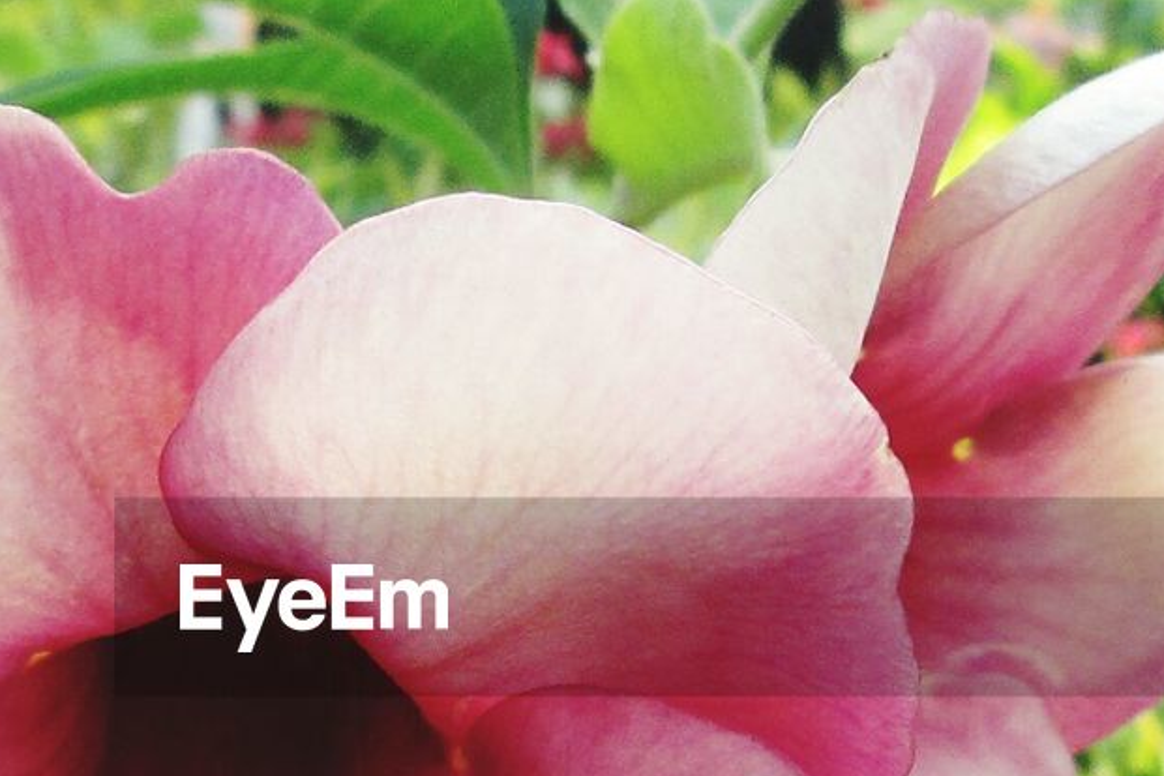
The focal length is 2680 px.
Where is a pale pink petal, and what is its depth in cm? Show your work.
Location: (568, 477)
Edge pixels: (244, 332), (900, 621)
Span in pixels = √((900 - 244)² + (621 - 332)²) = 717 px
Real span ≈ 3.3 cm
Depth = focal length · real span / span in pixels = 2680 · 3.3 / 717 = 12.3 cm
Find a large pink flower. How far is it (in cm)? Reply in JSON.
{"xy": [1031, 441], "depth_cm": 16.5}
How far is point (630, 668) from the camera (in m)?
0.13
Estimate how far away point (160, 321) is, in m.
0.13
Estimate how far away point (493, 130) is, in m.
0.20
